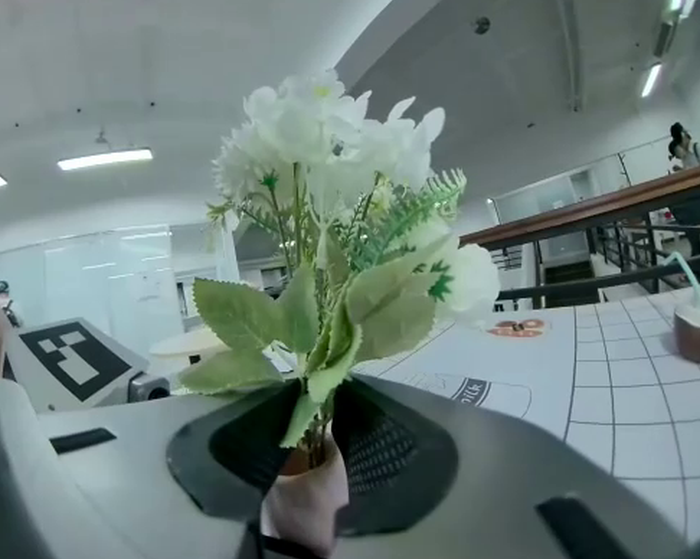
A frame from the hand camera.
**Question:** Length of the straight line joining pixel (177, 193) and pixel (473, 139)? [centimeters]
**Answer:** 563.1 cm

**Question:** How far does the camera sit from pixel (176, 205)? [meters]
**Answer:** 2.695 m

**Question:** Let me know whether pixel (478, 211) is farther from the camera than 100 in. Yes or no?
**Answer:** yes

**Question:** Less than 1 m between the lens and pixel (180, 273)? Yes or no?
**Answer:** no

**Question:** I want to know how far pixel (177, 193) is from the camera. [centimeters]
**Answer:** 269.6 cm

